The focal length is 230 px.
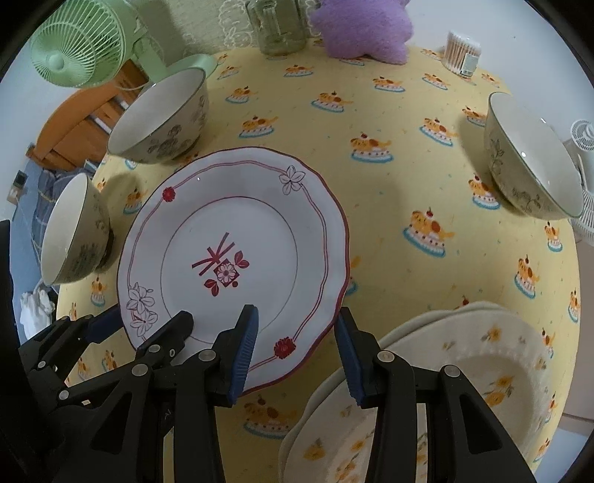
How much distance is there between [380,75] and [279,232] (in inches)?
9.58

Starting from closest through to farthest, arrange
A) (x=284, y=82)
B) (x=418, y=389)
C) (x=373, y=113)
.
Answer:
(x=418, y=389) → (x=373, y=113) → (x=284, y=82)

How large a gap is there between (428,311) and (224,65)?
43.0cm

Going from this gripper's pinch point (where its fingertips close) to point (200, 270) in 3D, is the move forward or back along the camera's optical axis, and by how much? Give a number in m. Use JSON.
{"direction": "forward", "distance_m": 0.032}

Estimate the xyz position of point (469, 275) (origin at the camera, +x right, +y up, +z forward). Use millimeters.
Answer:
(131, -16, 136)

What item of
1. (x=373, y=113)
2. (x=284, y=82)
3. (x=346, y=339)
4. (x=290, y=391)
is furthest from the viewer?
(x=284, y=82)

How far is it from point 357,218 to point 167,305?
0.16 meters

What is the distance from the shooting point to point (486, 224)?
0.14m

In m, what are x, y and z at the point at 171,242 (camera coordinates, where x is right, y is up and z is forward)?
(-0.102, 0.010, 0.169)

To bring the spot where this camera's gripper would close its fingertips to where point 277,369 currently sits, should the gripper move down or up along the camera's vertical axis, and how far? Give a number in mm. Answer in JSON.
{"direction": "down", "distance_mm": 23}

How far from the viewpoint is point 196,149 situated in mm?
214

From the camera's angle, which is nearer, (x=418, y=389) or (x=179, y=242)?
(x=418, y=389)

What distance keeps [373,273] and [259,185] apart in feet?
0.34

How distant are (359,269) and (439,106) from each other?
217 millimetres

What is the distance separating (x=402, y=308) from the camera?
14.0cm

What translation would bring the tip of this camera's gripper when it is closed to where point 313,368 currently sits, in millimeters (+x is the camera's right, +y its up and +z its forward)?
(11, -39, 11)

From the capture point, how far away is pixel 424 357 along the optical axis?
9.2 cm

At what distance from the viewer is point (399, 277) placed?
0.15 m

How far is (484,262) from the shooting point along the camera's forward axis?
0.444ft

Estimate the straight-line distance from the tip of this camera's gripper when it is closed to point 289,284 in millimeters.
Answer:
23

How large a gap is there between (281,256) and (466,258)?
0.14 metres

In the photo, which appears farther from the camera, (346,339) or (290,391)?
(290,391)

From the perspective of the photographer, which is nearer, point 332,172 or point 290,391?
point 290,391

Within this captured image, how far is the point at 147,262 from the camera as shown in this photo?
0.515 feet

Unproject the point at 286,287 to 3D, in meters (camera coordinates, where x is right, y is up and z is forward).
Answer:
(-0.006, -0.021, 0.144)

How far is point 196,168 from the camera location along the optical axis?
0.17m

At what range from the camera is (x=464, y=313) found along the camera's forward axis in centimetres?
9.7
